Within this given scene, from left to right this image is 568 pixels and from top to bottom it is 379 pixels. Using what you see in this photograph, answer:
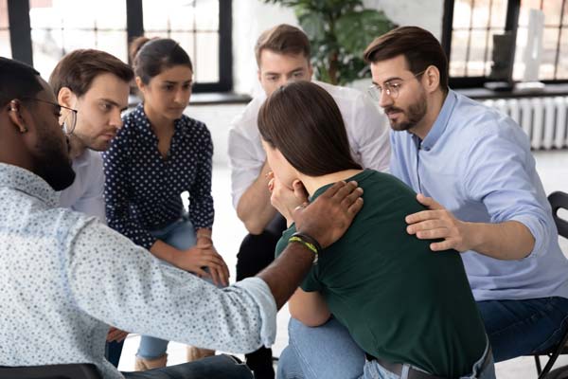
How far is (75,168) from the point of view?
238cm

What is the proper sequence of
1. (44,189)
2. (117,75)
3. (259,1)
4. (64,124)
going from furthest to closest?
(259,1), (117,75), (64,124), (44,189)

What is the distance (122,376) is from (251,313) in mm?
404

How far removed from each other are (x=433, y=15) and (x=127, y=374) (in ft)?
19.3

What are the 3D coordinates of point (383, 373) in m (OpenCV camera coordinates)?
(0.22, 0.41, 1.59)

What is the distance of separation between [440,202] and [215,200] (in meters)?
3.43

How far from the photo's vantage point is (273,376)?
9.11 feet

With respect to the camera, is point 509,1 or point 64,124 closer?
point 64,124

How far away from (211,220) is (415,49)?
1.14 metres

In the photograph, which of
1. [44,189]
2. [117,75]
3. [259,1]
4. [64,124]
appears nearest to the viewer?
[44,189]

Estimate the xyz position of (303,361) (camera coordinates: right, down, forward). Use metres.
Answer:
(0.05, 0.44, 1.83)

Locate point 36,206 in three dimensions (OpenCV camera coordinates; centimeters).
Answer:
(-44, 3, 127)

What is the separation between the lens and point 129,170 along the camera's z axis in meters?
2.75

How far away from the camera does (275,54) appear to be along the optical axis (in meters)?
2.89

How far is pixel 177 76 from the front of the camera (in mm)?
2844

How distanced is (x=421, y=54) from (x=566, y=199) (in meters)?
0.68

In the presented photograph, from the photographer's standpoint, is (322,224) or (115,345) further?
(115,345)

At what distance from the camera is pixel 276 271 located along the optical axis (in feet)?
4.58

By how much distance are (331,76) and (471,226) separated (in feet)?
15.3

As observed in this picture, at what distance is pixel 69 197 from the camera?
2396 mm

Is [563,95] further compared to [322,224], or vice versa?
[563,95]

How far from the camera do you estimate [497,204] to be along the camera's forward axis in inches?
77.5

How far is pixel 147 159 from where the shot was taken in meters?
2.76
